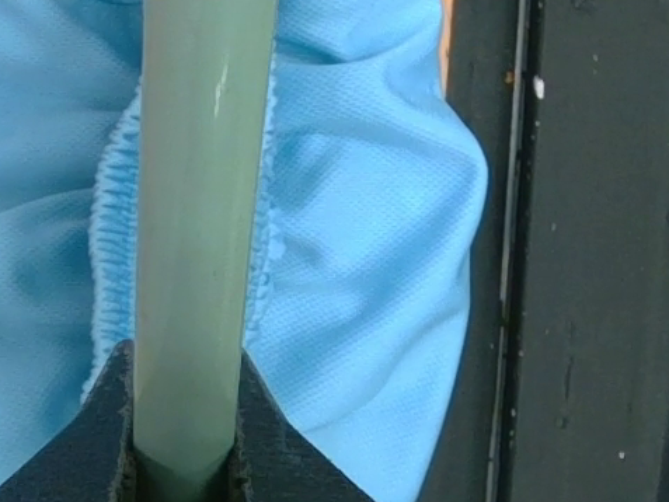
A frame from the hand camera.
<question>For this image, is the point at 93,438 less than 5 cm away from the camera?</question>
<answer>no</answer>
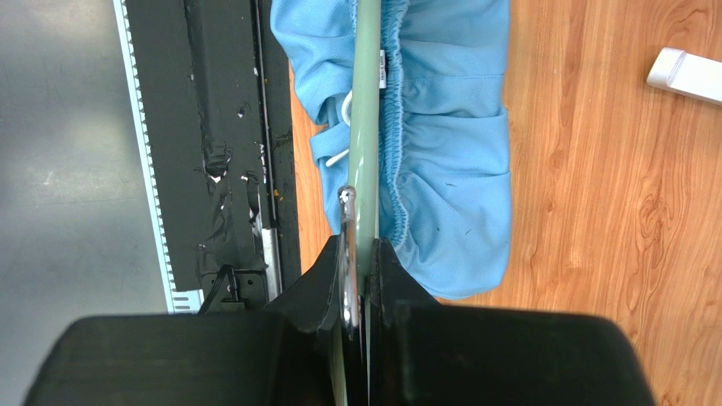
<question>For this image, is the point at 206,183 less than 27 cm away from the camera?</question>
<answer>no</answer>
